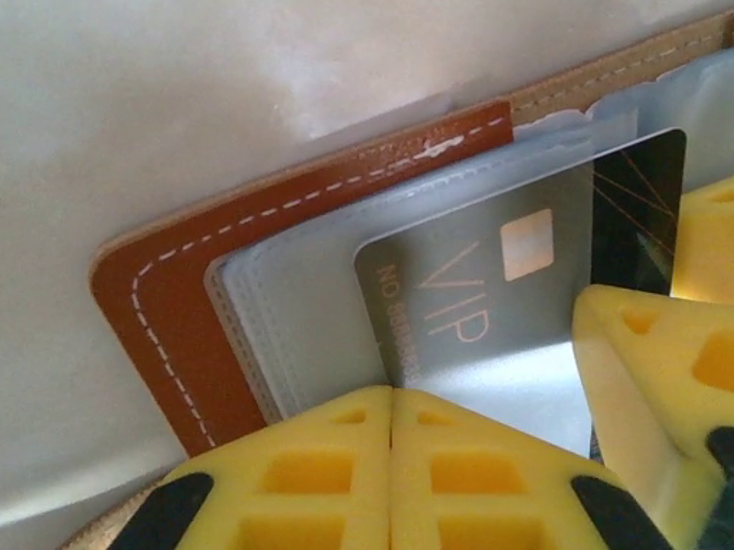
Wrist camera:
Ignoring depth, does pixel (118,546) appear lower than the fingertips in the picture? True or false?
true
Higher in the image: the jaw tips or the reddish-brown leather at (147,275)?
the reddish-brown leather at (147,275)
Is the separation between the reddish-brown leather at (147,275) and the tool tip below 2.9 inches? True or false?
true
